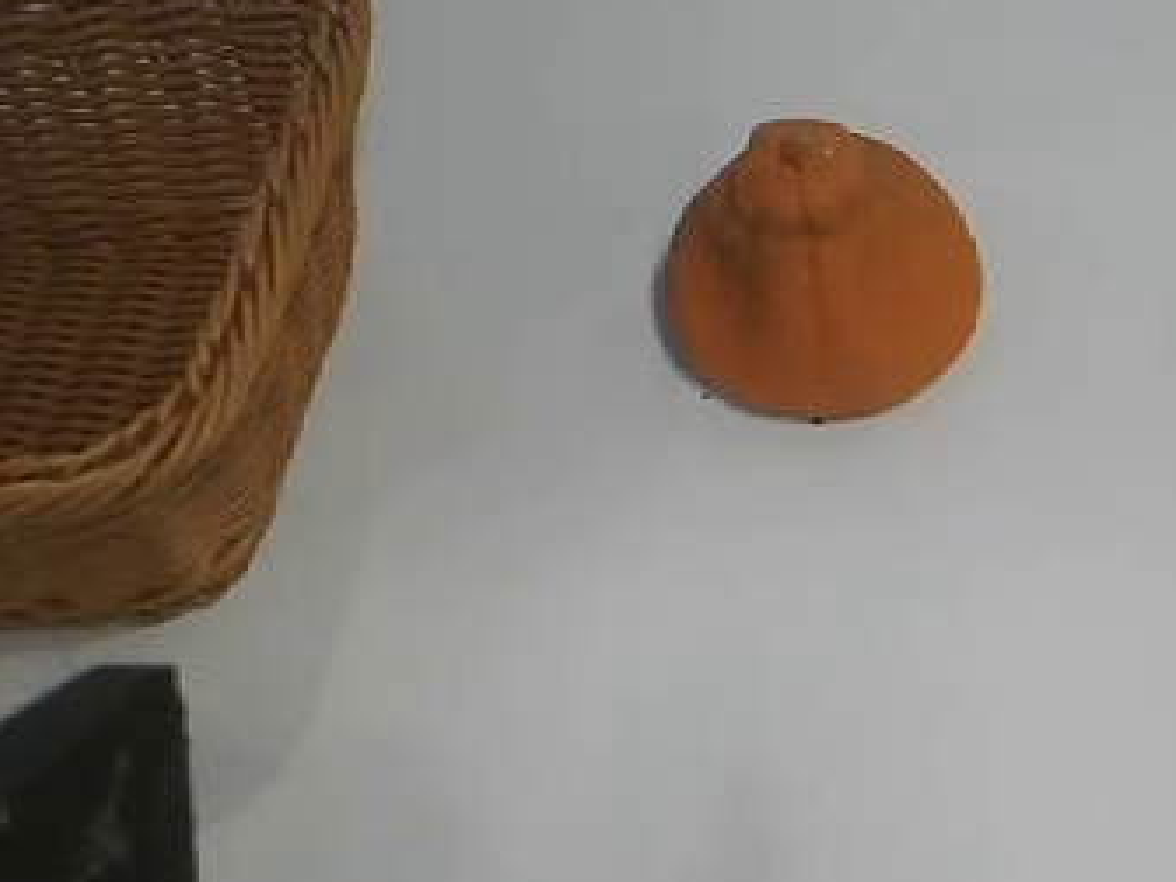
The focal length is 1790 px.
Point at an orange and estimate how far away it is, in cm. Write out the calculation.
Location: (827, 271)
Endpoints: (681, 221), (969, 340)
Apparent size = √((969 − 681)² + (340 − 221)²) = 312 px
Physical size ≈ 9.3 cm
Distance from the camera = focal length × physical size / apparent size = 1790 × 9.3 / 312 = 53.4 cm
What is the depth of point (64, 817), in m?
0.102
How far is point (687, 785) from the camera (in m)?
0.441
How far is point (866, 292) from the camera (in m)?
0.502
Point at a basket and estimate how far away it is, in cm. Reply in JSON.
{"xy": [36, 285], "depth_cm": 57.3}
